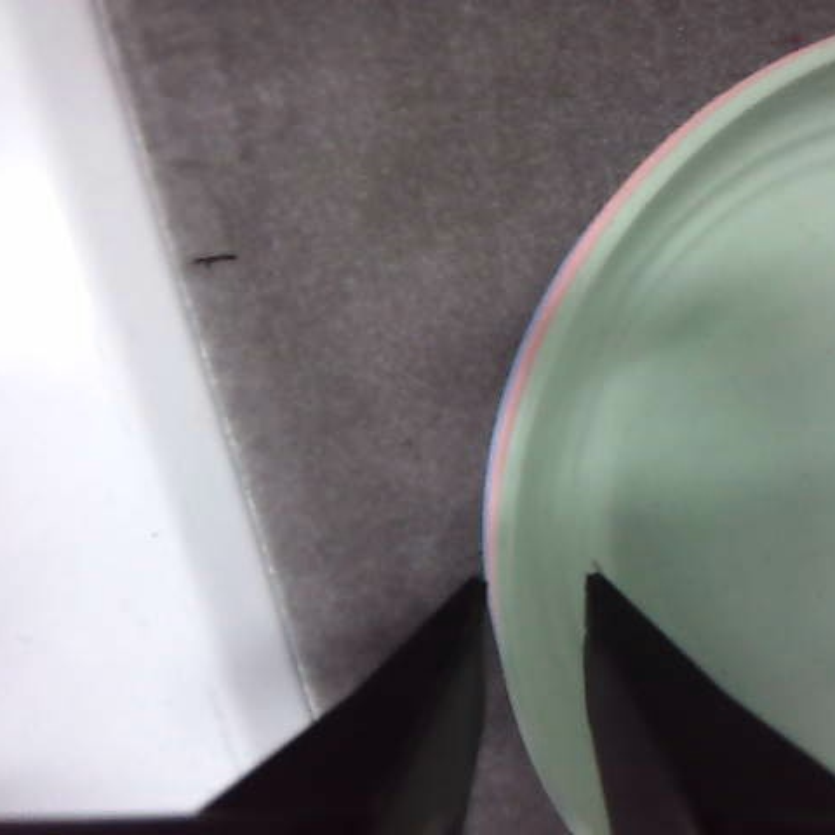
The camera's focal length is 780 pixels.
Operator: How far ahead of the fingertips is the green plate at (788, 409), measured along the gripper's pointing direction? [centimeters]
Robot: ~5.1 centimeters.
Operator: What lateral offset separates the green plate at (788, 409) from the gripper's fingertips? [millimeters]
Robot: Right: 53 millimeters.
